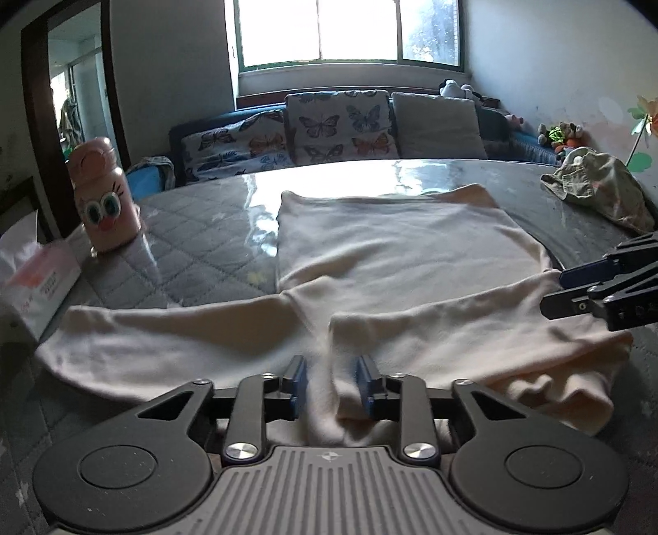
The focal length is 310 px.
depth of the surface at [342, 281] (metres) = 0.251
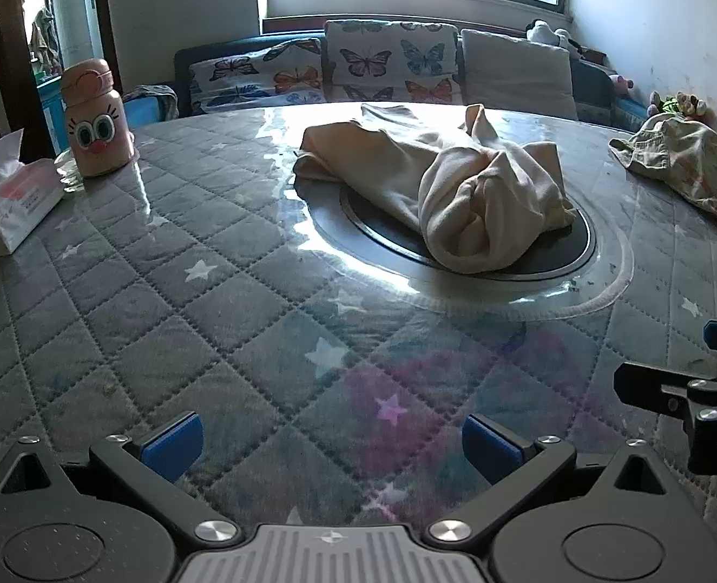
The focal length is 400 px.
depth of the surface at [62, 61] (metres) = 2.597
